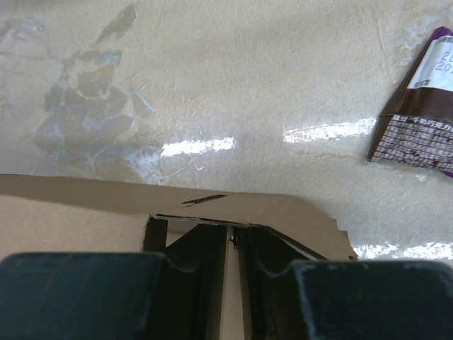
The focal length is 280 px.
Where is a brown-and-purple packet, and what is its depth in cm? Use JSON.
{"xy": [413, 136], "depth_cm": 11.2}
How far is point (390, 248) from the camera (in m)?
0.132
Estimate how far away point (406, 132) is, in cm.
11.3
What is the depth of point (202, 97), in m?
0.158
